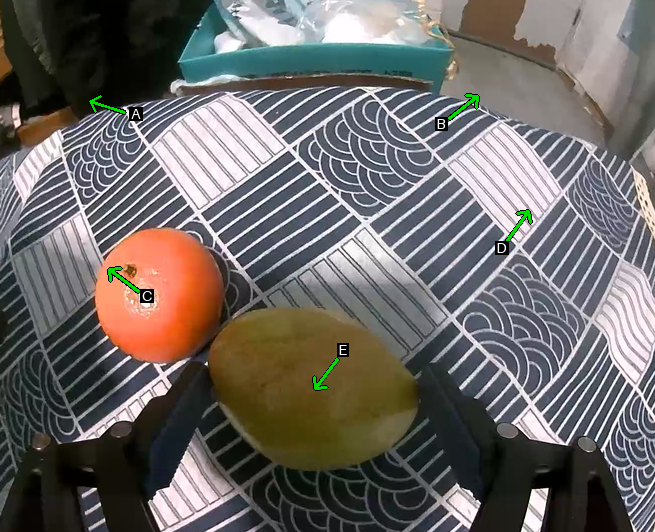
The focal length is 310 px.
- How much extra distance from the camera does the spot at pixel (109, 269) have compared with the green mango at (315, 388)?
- 2.4 cm.
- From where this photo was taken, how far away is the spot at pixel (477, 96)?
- The spot at pixel (477, 96) sits about 86.8 cm away.
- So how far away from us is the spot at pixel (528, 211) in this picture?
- The spot at pixel (528, 211) sits about 18.4 cm away.
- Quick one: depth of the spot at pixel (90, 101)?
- Somewhere near 44.2 cm.
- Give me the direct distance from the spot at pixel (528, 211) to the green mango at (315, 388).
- I'd say 19.0 cm.
